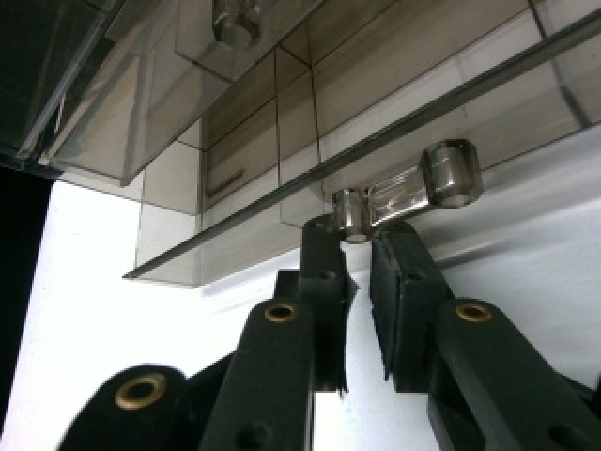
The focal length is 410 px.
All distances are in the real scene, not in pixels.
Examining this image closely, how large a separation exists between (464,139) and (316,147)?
7.1cm

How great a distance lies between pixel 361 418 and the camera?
107 millimetres

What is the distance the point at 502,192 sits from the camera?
0.09 meters

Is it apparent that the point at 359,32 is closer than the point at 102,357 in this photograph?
Yes

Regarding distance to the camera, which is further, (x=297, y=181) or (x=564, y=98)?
(x=297, y=181)

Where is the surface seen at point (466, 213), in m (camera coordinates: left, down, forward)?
(-0.039, -0.003, 0.093)

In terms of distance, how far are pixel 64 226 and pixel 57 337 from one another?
108 mm

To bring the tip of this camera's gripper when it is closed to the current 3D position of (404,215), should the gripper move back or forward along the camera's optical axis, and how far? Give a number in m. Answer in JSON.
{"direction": "back", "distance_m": 0.027}

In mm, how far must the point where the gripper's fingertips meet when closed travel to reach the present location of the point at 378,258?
27

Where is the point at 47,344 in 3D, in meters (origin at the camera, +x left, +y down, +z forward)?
(0.204, 0.097, 0.339)

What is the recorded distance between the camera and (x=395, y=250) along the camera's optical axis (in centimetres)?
8.0

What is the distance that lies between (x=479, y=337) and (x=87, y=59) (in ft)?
0.36

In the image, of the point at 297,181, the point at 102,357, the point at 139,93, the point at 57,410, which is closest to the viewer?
the point at 297,181

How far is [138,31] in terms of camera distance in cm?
9.8

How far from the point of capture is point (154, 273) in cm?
15.9

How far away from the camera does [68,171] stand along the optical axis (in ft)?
0.50

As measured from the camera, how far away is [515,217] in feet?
0.29

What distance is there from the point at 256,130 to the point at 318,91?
0.04 m

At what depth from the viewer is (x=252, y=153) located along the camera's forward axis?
169 millimetres

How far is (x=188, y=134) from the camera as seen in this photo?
0.19m

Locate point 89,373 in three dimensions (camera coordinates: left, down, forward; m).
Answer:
(0.131, 0.092, 0.260)

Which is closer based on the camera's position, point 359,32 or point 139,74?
point 139,74

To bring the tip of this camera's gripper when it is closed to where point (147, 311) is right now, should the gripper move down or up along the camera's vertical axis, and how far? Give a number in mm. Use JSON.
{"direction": "down", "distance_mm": 38}

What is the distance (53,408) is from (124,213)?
0.15m

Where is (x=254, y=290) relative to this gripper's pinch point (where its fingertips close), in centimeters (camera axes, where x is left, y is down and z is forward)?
(3.1, 1.7, 3.6)

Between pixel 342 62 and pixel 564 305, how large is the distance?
0.330 feet

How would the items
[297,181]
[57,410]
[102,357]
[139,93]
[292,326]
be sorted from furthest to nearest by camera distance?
[57,410] > [102,357] > [139,93] > [297,181] > [292,326]
